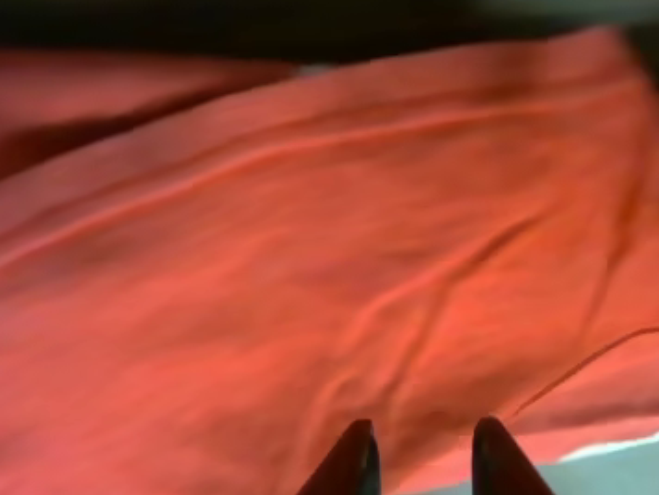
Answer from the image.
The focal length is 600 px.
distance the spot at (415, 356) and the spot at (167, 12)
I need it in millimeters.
105mm
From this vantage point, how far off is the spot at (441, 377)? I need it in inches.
6.8in
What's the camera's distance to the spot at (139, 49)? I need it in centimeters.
13.9cm
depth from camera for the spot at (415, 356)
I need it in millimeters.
167mm
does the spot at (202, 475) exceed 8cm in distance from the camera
yes
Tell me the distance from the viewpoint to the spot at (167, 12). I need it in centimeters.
13.5cm
